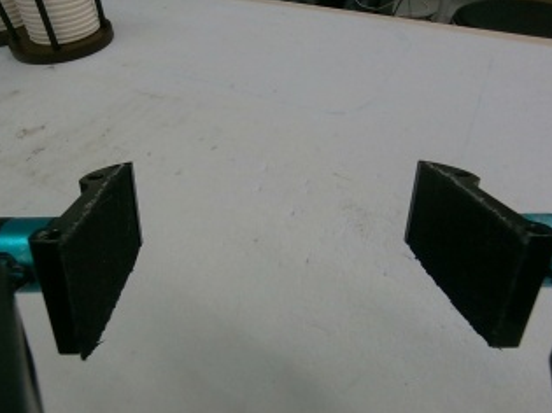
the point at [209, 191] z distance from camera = 0.23 m
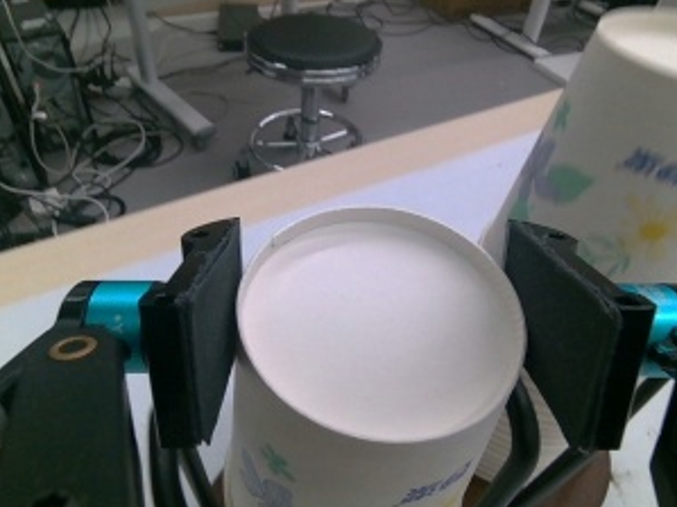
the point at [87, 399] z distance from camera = 0.06 m
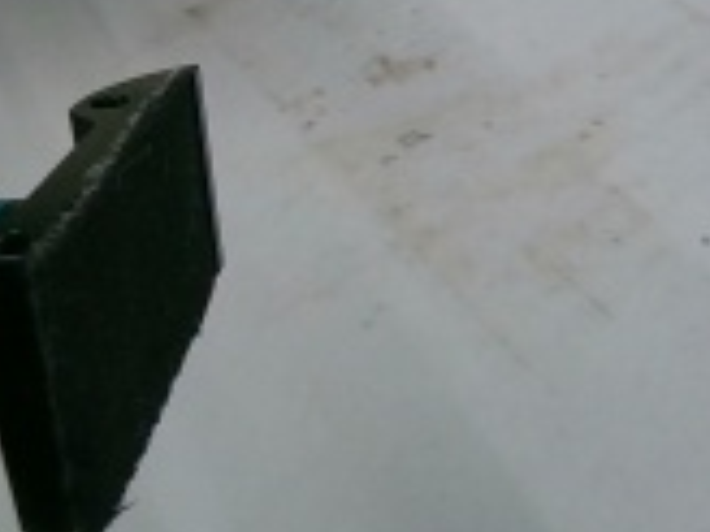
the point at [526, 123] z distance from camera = 0.25 m
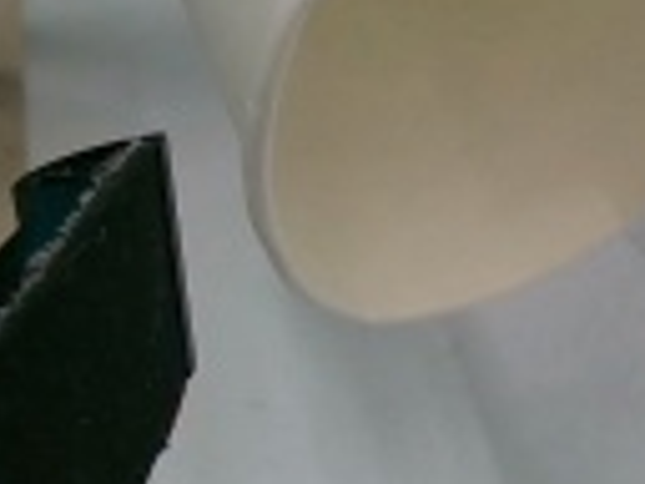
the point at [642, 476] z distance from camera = 0.20 m
